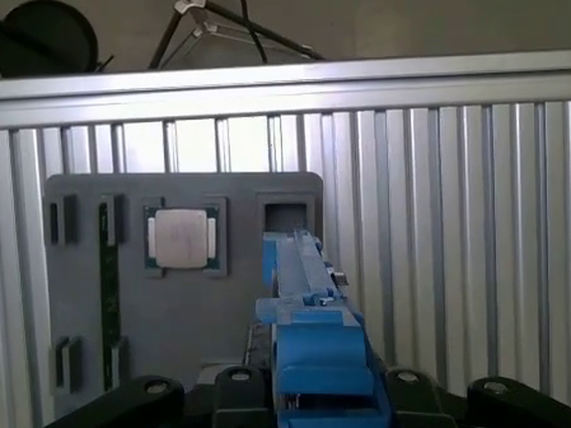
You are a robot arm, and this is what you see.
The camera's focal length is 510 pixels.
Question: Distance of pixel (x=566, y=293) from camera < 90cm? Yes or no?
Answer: yes

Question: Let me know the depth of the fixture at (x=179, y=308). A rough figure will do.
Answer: It's 37cm away.

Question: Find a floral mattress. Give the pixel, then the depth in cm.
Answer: I'd need a view that shows the floral mattress, and this one doesn't.

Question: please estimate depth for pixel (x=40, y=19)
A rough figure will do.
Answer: It's about 107cm away.

